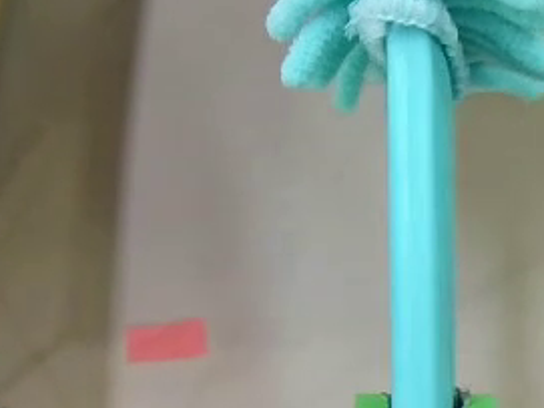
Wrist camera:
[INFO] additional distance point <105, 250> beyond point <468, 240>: 0.077 meters
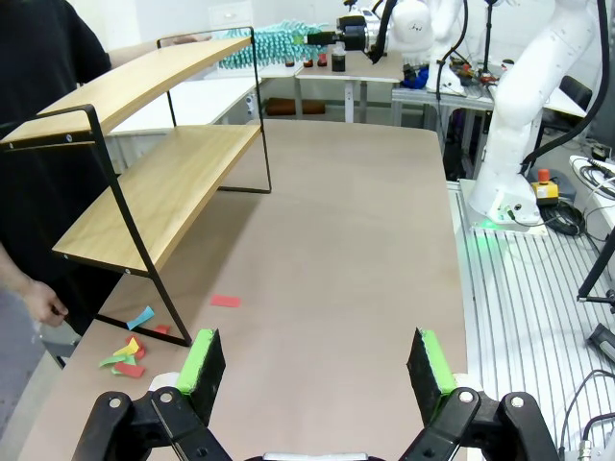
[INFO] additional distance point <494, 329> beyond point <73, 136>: 0.367 meters
